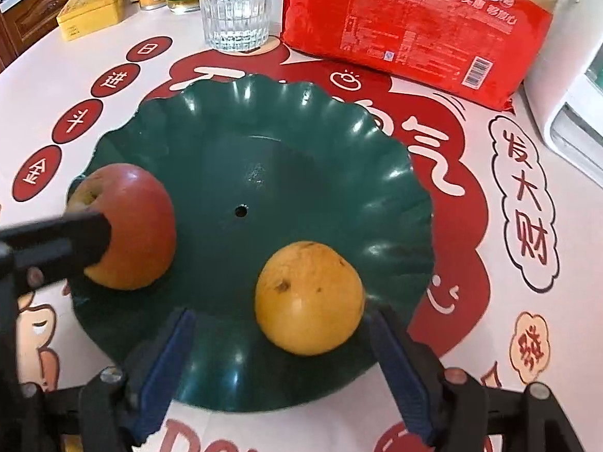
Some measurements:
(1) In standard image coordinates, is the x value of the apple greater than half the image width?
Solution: no
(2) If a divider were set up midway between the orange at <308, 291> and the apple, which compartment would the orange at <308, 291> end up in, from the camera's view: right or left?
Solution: right
